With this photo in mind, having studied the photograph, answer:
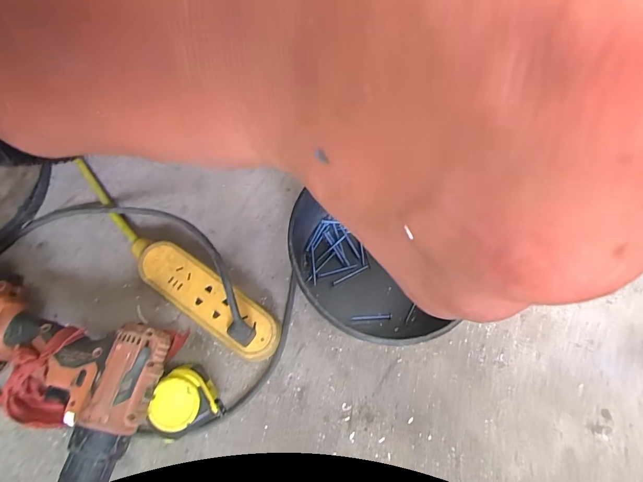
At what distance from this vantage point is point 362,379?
1.367ft

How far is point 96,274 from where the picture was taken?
42.9 centimetres

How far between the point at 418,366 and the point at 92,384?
1.028 feet

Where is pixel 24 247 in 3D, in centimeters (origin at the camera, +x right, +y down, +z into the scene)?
(-32.9, 0.7, 43.3)

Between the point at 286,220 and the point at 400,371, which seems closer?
the point at 400,371

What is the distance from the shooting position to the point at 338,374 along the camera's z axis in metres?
0.417

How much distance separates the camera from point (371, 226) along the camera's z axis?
0.248 ft

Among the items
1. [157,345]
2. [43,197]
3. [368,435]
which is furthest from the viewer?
[43,197]

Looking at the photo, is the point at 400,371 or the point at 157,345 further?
the point at 400,371

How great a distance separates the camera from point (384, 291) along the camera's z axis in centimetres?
44.2

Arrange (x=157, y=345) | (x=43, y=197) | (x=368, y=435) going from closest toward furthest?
(x=157, y=345), (x=368, y=435), (x=43, y=197)

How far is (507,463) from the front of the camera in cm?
39.5

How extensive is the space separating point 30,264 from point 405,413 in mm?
434

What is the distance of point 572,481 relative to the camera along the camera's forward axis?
15.32 inches

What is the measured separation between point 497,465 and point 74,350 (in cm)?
42.0

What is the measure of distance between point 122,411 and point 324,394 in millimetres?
189

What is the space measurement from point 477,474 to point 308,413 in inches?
7.05

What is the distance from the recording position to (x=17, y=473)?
37.3 centimetres

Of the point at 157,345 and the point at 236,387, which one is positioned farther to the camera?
the point at 236,387

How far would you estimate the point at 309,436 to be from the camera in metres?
0.397

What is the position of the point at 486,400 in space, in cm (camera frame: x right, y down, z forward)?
(17.4, 16.9, 41.3)

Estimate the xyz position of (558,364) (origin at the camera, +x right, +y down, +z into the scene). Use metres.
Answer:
(0.258, 0.135, 0.426)

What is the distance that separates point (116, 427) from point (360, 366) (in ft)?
0.765
